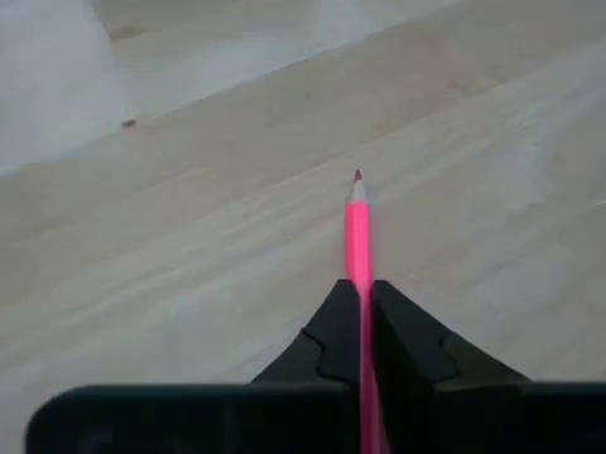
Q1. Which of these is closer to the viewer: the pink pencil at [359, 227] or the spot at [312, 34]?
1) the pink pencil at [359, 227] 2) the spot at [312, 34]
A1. 1

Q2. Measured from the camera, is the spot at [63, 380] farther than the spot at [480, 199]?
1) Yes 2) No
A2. 2

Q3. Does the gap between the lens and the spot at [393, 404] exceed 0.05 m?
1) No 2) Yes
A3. 2

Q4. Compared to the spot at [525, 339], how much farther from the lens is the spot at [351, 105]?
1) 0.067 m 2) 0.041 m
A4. 2

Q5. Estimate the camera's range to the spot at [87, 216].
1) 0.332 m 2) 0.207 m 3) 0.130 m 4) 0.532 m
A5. 3

